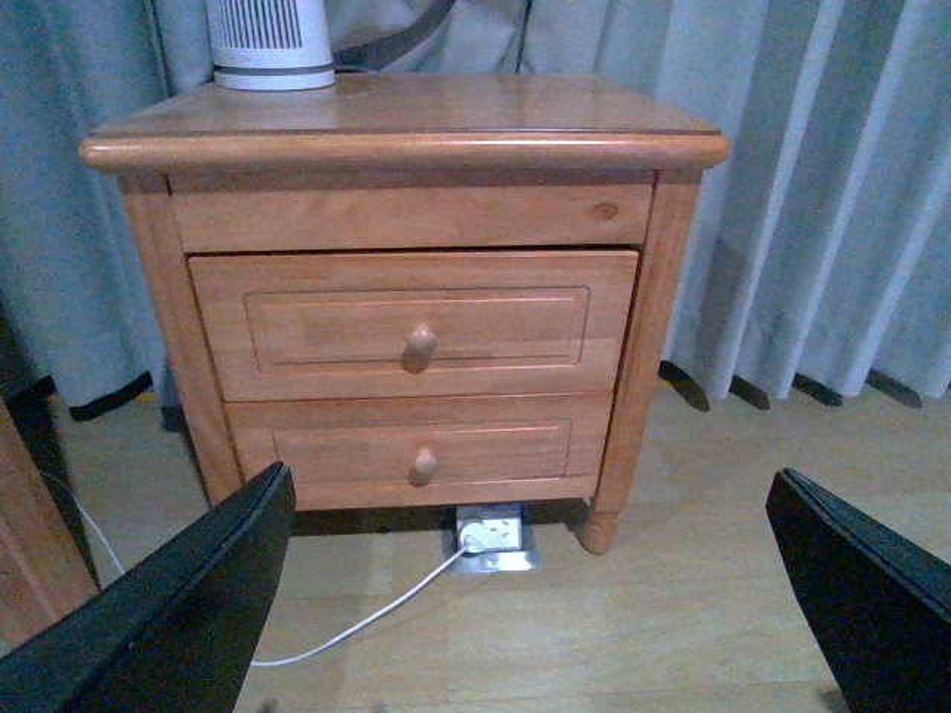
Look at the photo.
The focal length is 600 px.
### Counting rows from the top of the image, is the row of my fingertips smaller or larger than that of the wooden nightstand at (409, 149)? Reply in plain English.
The row number is larger for the fingertips.

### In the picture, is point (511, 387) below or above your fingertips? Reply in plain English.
In the picture, point (511, 387) is above the fingertips.

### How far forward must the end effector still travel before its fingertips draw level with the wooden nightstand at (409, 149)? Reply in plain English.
The wooden nightstand at (409, 149) lies ahead of the gripper tips, along the gripper axis, by 35.2 centimetres.

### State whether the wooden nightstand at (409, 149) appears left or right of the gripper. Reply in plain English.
To reach the wooden nightstand at (409, 149), the hand has to go left.

